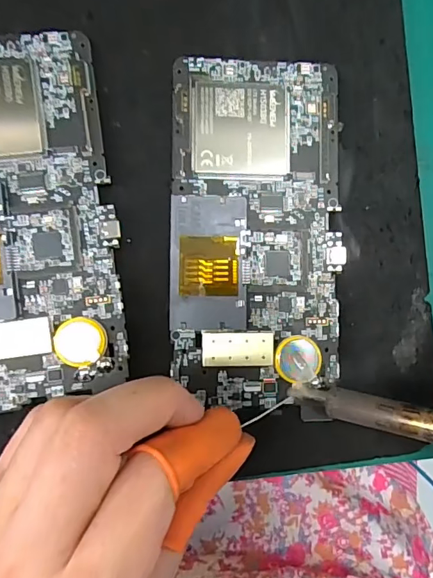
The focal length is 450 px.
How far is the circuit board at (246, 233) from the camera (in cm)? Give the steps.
Endpoints: (266, 62), (260, 411)
Physical size ≈ 15.1 cm
Size in pixels = √((266 − 260)² + (411 − 62)²) = 349 px
Depth = focal length × physical size / size in pixels = 450 × 15.1 / 349 = 19.5 cm
